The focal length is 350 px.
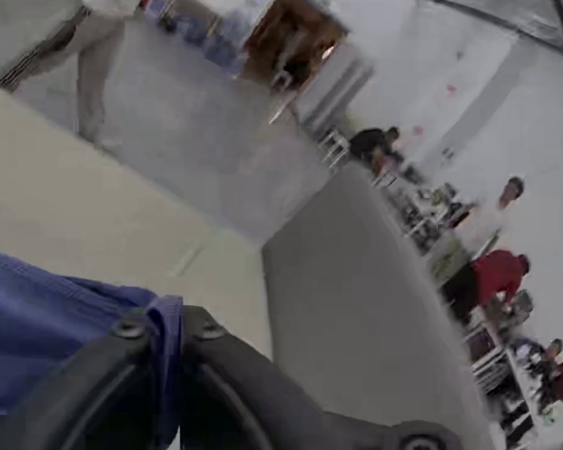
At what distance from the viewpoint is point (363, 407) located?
0.764m

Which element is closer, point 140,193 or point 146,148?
point 140,193

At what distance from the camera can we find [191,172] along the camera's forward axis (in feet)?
8.867

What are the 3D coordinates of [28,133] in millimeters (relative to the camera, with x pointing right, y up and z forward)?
(-836, 291, 924)

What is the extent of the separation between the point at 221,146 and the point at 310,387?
300.8 centimetres

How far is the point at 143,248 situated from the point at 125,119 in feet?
6.239

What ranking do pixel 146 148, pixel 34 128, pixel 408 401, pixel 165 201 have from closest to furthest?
pixel 408 401
pixel 34 128
pixel 165 201
pixel 146 148

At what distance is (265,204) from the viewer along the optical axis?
10.917 ft

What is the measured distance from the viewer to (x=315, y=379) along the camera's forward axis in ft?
2.942

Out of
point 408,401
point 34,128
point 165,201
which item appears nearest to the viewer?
point 408,401

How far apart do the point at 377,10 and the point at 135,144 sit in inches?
220.31

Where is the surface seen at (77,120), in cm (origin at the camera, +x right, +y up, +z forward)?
(-138.2, 70.2, 203.7)

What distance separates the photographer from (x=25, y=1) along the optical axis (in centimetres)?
249.0

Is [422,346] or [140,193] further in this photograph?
[140,193]

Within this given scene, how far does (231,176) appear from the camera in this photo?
125.71 inches

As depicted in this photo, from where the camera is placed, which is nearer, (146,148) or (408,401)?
(408,401)

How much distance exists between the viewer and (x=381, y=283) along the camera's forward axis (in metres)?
0.908

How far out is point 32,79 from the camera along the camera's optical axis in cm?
190.3

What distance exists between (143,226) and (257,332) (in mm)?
533

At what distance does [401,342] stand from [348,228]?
0.421 m

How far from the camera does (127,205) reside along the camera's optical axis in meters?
1.114

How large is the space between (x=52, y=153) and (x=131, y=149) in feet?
4.580

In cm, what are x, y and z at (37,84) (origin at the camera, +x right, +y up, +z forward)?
(-169.9, 97.9, 190.2)
